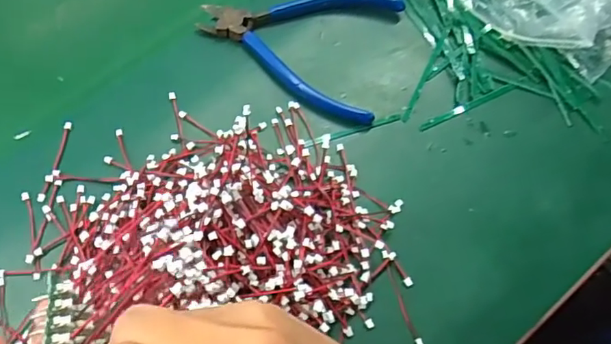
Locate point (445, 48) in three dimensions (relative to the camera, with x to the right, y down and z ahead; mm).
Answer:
(100, -89, 402)

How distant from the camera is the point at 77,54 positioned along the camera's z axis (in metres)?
0.541

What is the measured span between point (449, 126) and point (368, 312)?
0.140 metres

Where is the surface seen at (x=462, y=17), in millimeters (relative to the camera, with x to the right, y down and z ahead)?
(114, -114, 411)

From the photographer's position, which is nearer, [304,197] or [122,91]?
[304,197]

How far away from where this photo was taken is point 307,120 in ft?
1.225

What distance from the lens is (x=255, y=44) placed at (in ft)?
1.273

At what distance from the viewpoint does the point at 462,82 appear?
1.293 ft

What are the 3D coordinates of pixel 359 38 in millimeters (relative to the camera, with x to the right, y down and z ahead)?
(40, -100, 410)

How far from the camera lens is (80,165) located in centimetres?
34.6

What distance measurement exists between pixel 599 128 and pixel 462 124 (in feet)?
0.302

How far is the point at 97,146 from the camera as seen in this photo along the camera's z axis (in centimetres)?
35.3

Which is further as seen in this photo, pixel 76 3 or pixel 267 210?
pixel 76 3

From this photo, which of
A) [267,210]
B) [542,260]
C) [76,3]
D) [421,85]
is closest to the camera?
[267,210]

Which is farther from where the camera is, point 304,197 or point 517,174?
point 517,174

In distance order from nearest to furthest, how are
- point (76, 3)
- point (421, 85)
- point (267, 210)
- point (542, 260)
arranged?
point (267, 210), point (542, 260), point (421, 85), point (76, 3)

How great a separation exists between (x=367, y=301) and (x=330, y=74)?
0.165 m

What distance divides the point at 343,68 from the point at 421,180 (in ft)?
0.333

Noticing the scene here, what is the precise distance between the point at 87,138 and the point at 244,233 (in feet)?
0.442

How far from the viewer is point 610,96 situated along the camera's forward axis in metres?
0.400

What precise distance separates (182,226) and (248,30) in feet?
0.538

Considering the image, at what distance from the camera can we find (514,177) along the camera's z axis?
0.372 meters

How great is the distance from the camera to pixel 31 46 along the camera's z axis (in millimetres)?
514
